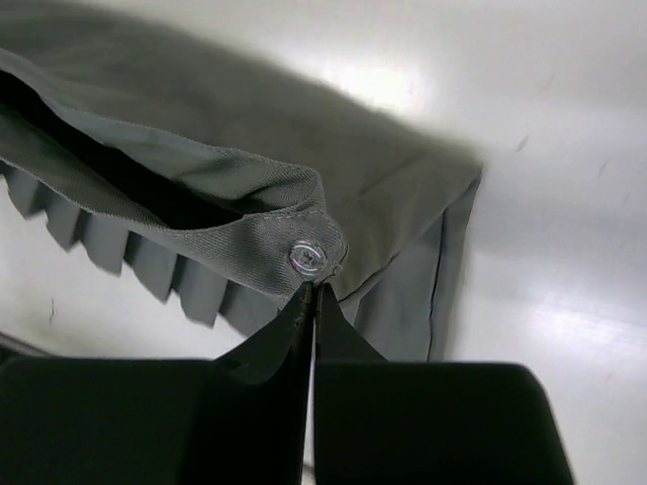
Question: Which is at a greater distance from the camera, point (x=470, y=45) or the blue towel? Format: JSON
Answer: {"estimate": null}

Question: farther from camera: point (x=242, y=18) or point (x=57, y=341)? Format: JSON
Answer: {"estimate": "point (x=57, y=341)"}

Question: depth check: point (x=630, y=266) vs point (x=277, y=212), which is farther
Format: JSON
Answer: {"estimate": "point (x=630, y=266)"}

